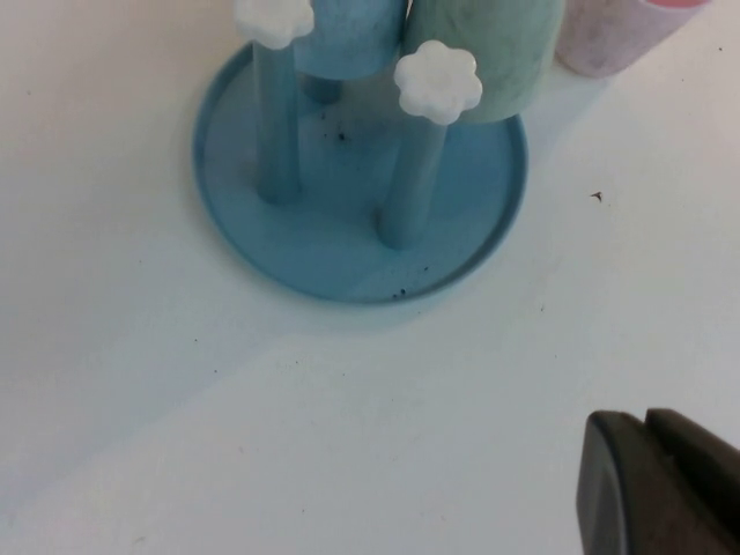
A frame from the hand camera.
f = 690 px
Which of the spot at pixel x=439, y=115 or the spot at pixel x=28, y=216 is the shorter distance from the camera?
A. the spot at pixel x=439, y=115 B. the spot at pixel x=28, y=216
A

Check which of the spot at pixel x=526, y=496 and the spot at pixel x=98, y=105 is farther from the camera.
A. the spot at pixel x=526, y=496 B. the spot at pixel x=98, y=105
B

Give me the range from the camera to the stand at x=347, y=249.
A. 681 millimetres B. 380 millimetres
B

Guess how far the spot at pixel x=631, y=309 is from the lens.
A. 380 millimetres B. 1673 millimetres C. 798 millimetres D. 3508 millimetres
A

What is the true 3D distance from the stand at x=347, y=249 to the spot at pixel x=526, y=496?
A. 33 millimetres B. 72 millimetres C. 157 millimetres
C

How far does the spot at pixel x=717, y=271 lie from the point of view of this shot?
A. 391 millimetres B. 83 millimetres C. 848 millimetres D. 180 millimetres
A

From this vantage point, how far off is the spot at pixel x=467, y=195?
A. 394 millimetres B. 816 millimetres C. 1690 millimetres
A

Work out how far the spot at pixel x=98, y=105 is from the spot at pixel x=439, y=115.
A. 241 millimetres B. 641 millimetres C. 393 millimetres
A

